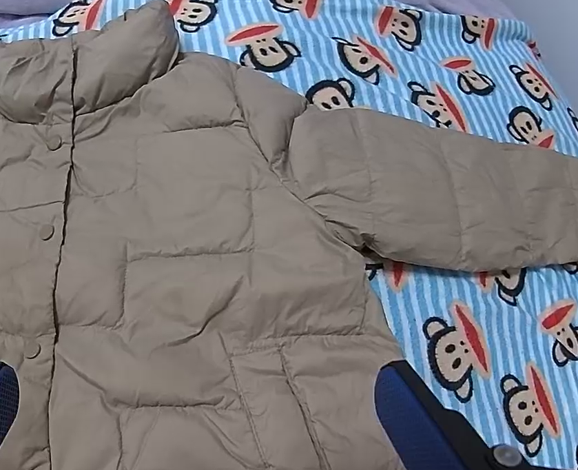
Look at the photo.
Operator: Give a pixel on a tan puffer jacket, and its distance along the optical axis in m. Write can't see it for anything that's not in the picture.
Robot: (136, 284), 0.30 meters
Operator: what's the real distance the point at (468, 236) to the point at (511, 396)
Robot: 0.16 meters
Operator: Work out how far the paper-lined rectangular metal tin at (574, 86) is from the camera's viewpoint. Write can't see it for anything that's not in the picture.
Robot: can't see it
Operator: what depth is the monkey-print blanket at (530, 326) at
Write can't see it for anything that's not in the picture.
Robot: 0.38 meters
